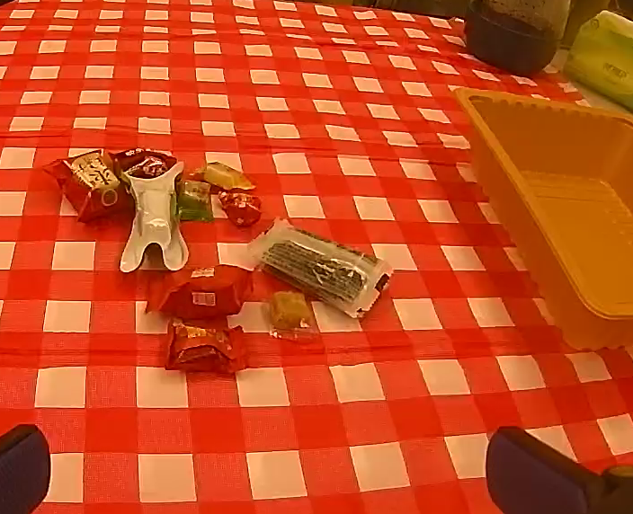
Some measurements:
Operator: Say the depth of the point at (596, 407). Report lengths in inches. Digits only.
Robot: 15.6
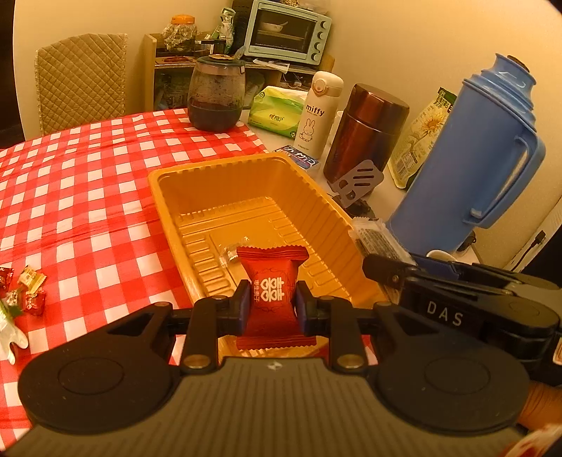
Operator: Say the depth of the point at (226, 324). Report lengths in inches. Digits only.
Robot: 3.7
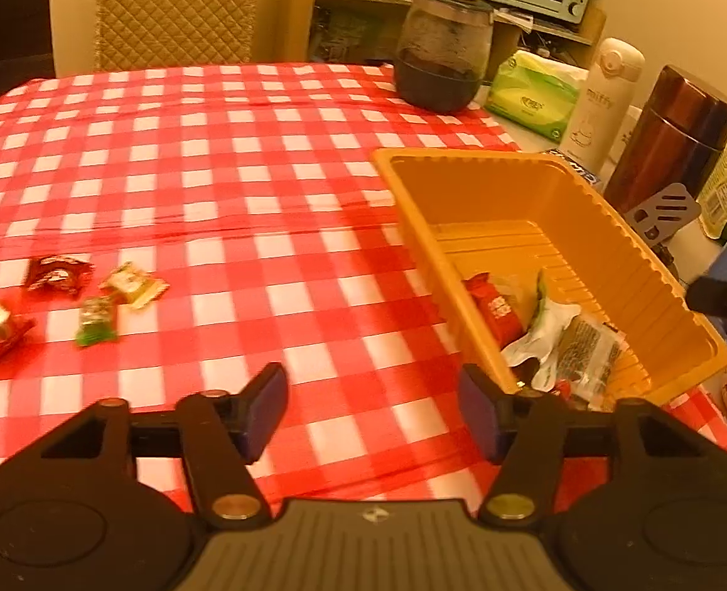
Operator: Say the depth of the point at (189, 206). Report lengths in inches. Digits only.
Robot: 15.0
